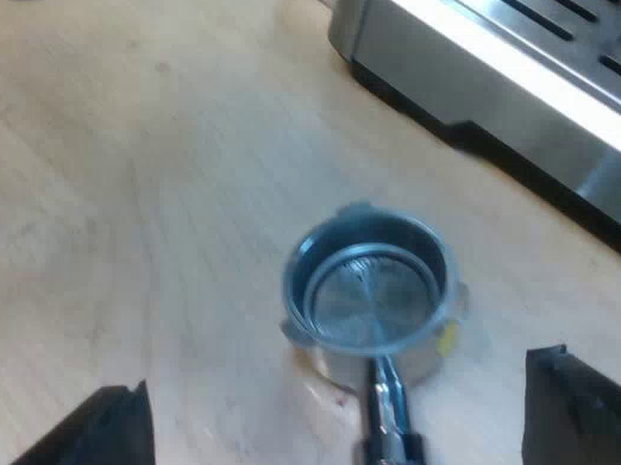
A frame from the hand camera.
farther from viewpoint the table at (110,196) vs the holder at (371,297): the table
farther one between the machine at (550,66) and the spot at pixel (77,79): the spot at pixel (77,79)
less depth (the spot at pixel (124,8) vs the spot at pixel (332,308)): the spot at pixel (332,308)
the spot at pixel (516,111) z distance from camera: 11 inches
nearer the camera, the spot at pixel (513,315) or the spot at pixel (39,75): the spot at pixel (513,315)
